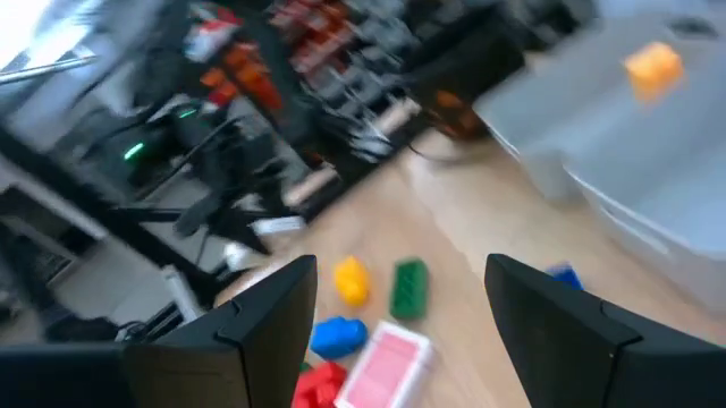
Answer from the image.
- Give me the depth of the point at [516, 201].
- Estimated at 40.5 centimeters.
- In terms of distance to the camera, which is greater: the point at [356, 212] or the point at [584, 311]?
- The point at [356, 212] lies farther out.
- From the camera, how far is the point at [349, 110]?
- Estimated at 223.4 centimeters.
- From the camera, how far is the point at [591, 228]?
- Maybe 32.7 centimeters.
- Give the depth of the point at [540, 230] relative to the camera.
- I'd say 35.8 centimeters.
